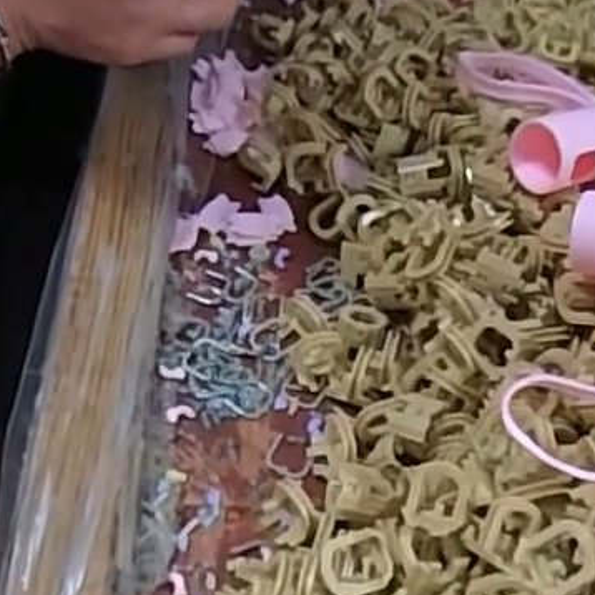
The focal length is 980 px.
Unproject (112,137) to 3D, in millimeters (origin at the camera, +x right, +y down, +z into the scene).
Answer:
(-92, -80, 488)

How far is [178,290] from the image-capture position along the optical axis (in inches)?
17.75

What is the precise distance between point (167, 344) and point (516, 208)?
0.536 ft

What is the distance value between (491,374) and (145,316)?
5.89 inches

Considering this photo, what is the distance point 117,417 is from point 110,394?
0.011m

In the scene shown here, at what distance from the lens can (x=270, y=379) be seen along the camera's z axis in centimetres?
42.3

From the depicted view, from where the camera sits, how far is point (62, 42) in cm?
47.6

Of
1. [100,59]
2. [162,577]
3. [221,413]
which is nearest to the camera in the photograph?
[162,577]

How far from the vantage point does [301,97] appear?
500 millimetres

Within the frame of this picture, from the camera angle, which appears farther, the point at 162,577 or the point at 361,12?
the point at 361,12

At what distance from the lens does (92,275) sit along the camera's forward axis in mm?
430

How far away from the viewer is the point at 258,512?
1.262ft

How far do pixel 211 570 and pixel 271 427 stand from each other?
68 millimetres

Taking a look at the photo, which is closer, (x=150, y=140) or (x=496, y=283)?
(x=496, y=283)

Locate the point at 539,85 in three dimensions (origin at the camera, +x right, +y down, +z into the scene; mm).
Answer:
(113, -99, 454)

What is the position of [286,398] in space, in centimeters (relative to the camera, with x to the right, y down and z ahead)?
(-0.5, 4.3, 41.8)

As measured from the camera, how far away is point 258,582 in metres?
0.361

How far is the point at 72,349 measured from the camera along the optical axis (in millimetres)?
408

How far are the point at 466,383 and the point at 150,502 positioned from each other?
133mm

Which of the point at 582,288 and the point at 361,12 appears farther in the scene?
the point at 361,12

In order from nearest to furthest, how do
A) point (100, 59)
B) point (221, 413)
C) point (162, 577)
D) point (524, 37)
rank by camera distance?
point (162, 577) → point (221, 413) → point (100, 59) → point (524, 37)

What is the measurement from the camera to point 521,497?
0.336 metres

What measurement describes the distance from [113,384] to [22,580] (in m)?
0.086
